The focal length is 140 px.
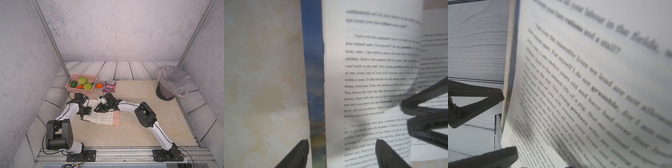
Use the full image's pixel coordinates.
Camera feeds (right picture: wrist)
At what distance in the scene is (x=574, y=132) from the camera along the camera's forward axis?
0.271 feet

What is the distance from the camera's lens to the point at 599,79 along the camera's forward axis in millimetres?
63

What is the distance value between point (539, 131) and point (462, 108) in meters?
0.101

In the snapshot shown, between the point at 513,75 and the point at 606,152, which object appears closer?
the point at 606,152

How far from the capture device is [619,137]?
0.216 feet

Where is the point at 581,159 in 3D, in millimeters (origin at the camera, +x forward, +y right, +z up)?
(83, 13, -43)

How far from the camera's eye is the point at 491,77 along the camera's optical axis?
371 mm

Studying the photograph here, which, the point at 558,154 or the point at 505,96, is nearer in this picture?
the point at 558,154

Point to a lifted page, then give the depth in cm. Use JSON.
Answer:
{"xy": [627, 67], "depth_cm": 5.6}

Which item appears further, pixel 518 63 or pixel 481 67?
pixel 481 67

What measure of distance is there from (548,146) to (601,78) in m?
0.067

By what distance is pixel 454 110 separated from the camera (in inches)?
5.35

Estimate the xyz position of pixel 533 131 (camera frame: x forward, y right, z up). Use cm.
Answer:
(11.2, -2.2, -3.8)

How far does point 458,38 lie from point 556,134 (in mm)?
335

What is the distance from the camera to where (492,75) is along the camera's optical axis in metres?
0.370

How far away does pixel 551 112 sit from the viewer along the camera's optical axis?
0.305 feet

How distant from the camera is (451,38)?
0.292 meters

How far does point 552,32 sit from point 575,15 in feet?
0.051
